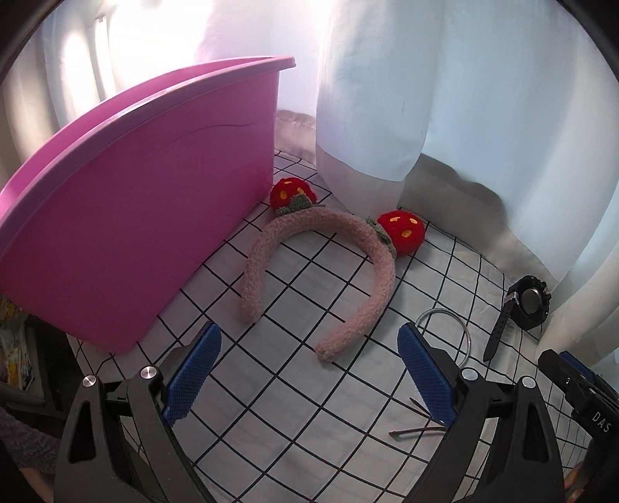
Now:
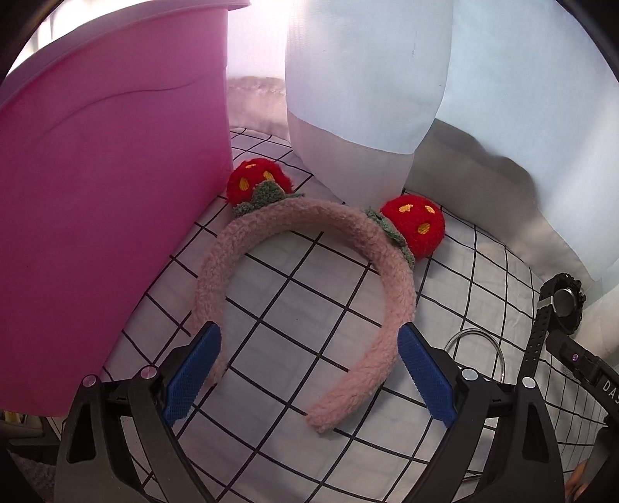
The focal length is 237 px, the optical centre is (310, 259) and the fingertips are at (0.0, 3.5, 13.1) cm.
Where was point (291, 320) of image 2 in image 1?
[310, 287]
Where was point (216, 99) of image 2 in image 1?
[270, 132]
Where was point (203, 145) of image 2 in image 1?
[258, 164]
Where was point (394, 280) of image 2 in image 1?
[381, 265]
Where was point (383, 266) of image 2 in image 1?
[375, 256]
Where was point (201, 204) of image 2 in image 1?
[248, 206]
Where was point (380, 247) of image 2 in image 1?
[373, 243]
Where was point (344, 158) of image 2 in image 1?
[353, 182]
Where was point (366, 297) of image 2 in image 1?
[362, 277]
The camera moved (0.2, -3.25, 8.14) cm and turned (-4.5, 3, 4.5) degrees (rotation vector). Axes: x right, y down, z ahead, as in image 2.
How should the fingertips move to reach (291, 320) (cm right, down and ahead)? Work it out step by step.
In image 1: (310, 287)
Lens distortion: small
Corrected for the turn = (310, 287) rotated by (4.5, -3, -4.5) degrees = (299, 269)
Parallax in y = 269 - 320 = -51 px
Pixels from centre = 269 - 259 = 10 px
Depth = (focal length × move down - pixels from centre × move ahead) / parallax = (237 × (-3.25) - 10 × 8.14) / (-51) = (-770.25 - 81.4) / (-51) = -851.65 / (-51) = 16.7 cm
Right of the camera = (x - centre x) × depth / focal length = (291 - 310) × 16.7 / 237 = -1.3 cm
Down from the camera = (y - centre y) × depth / focal length = (320 - 259) × 16.7 / 237 = 4.3 cm
From the fingertips = (right, down, depth) - fingertips = (-1.3, 4.3, 16.7) - (0.0, 3.5, 13.1) = (-1.3, 0.8, 3.6) cm
Between the fingers? no
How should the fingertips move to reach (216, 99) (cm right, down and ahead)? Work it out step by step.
In image 1: (270, 132)
Lens distortion: too large to triangulate
Estimated depth ≈ 14.1 cm
Right of the camera ≈ -7.2 cm
Down from the camera ≈ -12.3 cm
From the fingertips = (right, down, depth) - fingertips = (-7.2, -12.3, 14.1) - (0.0, 3.5, 13.1) = (-7.2, -15.8, 1.0) cm
Between the fingers? no
